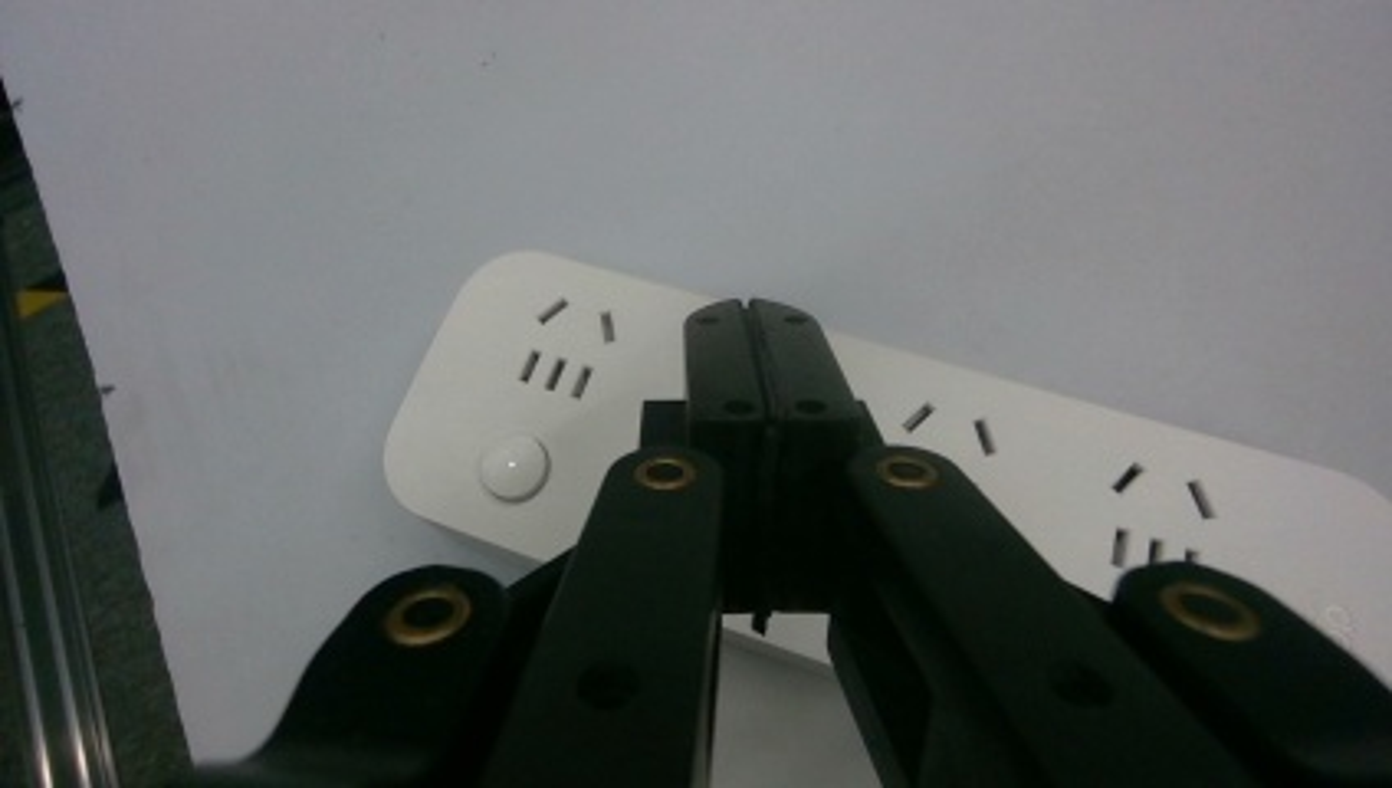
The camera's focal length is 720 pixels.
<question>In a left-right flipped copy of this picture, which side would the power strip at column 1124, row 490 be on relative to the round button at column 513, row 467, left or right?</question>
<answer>left</answer>
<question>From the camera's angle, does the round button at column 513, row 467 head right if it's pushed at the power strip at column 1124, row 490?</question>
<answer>yes</answer>
